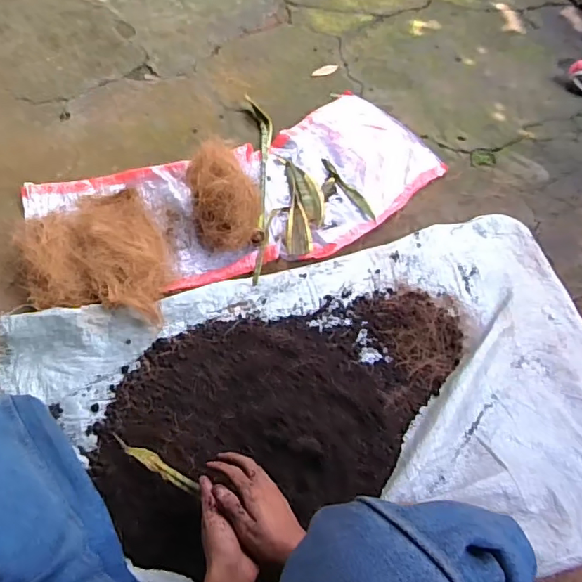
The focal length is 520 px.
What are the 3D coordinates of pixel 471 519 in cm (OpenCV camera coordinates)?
(9.4, 11.8, 26.7)

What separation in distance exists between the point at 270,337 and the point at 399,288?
24.7 cm

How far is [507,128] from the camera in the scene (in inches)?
47.36

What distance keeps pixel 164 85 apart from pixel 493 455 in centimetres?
103.5

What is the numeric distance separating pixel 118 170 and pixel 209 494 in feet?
2.329

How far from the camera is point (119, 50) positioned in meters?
1.291

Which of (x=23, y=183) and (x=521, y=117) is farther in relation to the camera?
(x=521, y=117)

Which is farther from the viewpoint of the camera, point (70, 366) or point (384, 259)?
point (384, 259)

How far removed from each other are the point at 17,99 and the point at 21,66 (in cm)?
12.5

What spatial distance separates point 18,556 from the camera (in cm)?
54.9

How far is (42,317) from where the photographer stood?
0.777 metres

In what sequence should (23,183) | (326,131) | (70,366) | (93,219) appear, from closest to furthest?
(70,366), (93,219), (23,183), (326,131)

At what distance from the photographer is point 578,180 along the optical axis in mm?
1094

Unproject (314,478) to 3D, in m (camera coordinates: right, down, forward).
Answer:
(0.031, 0.252, 0.687)

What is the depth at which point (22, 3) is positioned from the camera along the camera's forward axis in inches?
55.02

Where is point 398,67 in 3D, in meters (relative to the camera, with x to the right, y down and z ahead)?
(0.263, -0.547, 1.327)

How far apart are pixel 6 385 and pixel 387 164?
797 millimetres

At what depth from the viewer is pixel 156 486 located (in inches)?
26.00

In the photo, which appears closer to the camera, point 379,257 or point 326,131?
point 379,257

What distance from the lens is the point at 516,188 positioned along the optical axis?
3.616 feet

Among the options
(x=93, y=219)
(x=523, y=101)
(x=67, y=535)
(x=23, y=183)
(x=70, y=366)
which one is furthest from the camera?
(x=523, y=101)

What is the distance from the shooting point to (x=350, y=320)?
0.859 meters

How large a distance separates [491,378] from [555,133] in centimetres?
66.7
